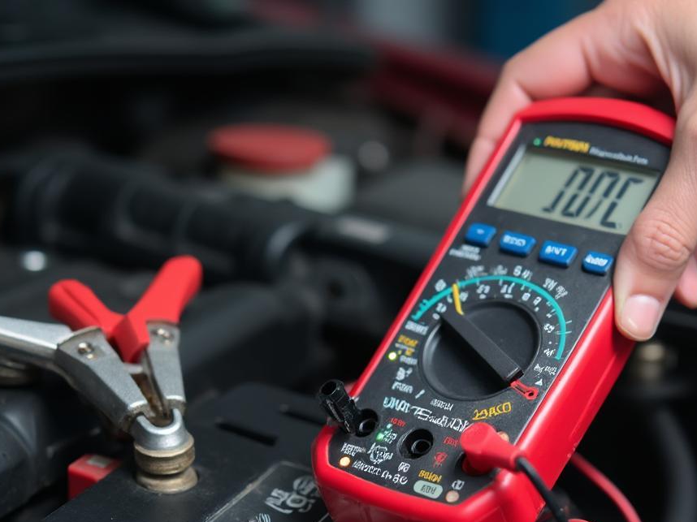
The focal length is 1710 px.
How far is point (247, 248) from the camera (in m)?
0.800
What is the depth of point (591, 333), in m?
0.598
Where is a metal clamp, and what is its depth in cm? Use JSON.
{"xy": [108, 361], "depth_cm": 62.3}
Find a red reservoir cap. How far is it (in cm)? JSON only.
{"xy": [269, 147], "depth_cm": 93.9}
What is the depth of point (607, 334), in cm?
60.3
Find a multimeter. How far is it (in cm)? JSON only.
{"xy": [496, 341], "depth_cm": 61.0}
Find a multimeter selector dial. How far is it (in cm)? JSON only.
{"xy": [491, 331], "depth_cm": 61.3}
